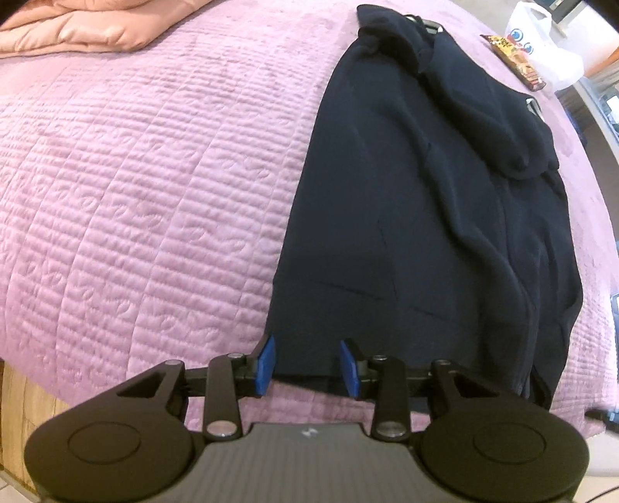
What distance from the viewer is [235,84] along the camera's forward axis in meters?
0.248

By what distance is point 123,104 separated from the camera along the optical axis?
20.8cm

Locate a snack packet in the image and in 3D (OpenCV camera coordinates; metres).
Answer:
(514,62), at (0.685, -0.681, 0.583)

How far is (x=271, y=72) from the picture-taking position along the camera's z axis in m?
0.267

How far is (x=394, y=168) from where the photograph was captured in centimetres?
25.3

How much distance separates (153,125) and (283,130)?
0.398 ft

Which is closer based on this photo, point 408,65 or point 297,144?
point 297,144

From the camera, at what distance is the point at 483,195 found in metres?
0.287

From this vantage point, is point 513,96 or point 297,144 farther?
point 513,96

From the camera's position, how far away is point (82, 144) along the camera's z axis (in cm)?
18.6

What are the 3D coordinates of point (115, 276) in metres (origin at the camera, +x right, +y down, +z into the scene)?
(-0.135, 0.006, 0.171)

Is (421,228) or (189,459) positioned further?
(421,228)

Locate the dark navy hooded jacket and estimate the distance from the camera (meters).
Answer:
(425, 216), 0.235 meters

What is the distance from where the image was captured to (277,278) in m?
0.185

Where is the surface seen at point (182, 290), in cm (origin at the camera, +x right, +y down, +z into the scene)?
(-8.3, 1.5, 18.1)

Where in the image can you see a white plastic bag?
(541,42)

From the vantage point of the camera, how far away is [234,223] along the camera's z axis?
208 mm

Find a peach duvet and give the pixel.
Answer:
(77, 27)

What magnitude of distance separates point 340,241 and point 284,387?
0.339 feet

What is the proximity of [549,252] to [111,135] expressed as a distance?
0.538 meters

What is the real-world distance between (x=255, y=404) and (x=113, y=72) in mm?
363
